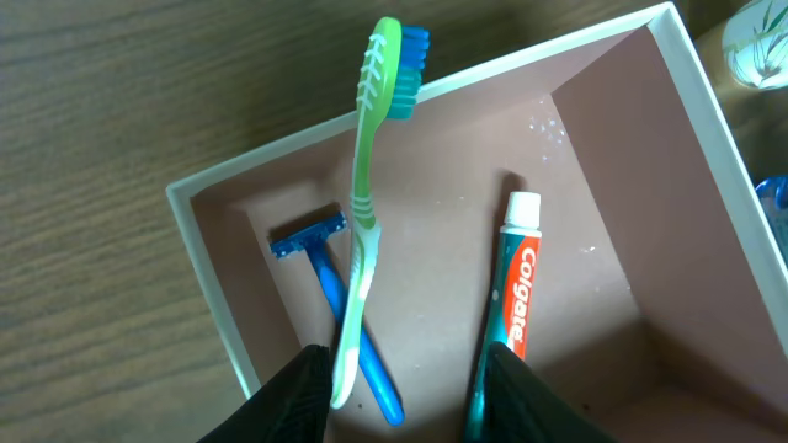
### If the wrist turned the camera toward the toothpaste tube, would it be turning right or left? Format: JSON
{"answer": "right"}

### Would panning the wrist camera slightly left bring the toothpaste tube nearer the image centre? Format: JSON
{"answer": "no"}

